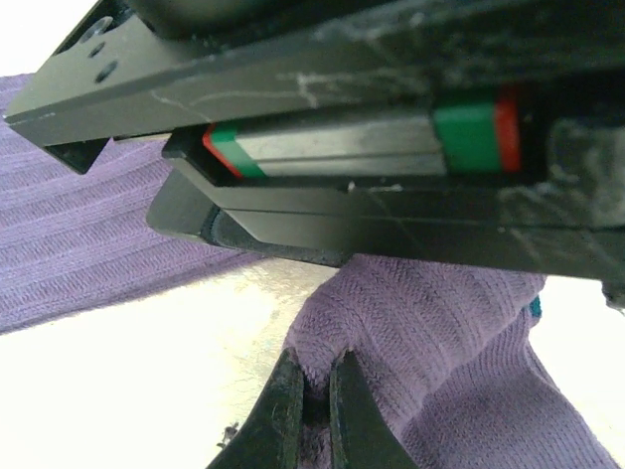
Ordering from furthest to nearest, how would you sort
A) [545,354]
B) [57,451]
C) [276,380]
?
[545,354], [57,451], [276,380]

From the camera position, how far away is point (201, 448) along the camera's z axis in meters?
0.12

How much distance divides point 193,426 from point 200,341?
0.085 feet

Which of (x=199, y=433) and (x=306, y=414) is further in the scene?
(x=199, y=433)

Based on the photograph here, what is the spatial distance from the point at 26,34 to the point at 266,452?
0.602 feet

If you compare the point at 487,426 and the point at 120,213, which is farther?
the point at 120,213

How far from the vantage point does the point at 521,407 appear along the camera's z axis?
0.12 meters

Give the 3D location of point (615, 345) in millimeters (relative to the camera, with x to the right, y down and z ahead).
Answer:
(112, 41, 145)

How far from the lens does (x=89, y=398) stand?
0.396ft

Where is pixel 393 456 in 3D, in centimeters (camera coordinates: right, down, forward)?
(1.1, 3.1, 5.4)

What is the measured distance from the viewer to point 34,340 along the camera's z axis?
0.405 feet

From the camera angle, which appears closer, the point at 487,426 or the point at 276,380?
the point at 276,380

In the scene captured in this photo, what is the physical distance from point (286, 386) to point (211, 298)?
68 mm

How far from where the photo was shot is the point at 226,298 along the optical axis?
0.13 m

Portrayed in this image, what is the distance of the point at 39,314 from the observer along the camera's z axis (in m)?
0.12

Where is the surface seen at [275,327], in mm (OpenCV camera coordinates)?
(-13, 32, 133)

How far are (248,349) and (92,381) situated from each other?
0.162 feet

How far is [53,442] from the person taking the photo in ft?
0.38

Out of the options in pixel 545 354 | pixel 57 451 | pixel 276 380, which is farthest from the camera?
pixel 545 354

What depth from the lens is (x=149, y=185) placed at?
0.15 m

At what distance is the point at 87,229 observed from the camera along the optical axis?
141mm

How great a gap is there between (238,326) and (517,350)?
0.299 feet

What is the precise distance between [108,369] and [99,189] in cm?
6.7
